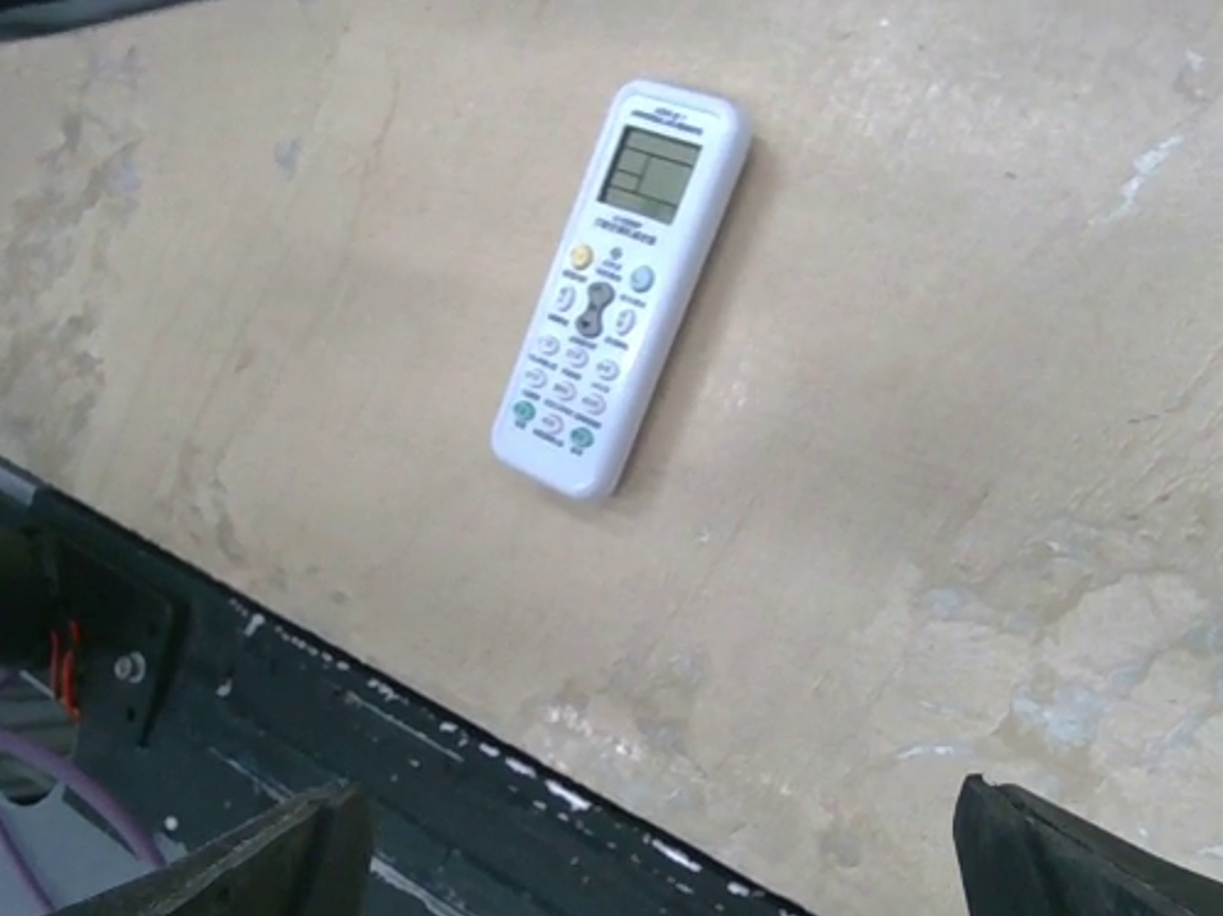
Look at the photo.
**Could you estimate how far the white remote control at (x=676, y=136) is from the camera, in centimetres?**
33.0 centimetres

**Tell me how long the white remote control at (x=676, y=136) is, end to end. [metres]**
0.129 metres

